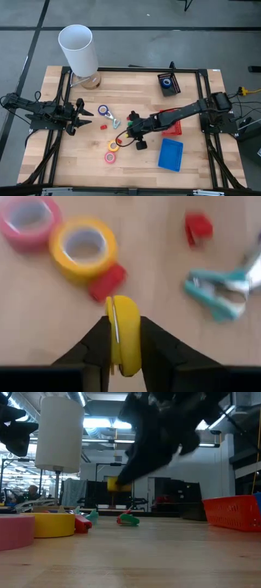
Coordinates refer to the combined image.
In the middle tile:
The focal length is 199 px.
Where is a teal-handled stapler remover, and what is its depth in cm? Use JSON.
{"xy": [218, 295], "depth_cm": 18.4}
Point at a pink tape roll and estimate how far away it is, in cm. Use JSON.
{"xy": [29, 218], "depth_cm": 20.8}
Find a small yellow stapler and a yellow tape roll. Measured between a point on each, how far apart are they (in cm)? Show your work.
Small yellow stapler: at (123, 332), depth ≈ 9.5 cm
Yellow tape roll: at (84, 246), depth ≈ 21.1 cm
Offset across the image ≈ 7.4 cm
Depth offset = 21.1 − 9.5 = 11.6 cm
Straight-line distance = √(offset across the image² + depth offset²) = √(7.4² + 11.6²) = 13.8 cm
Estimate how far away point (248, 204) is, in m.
0.248
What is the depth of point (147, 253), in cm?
21.2
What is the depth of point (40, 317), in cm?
18.0
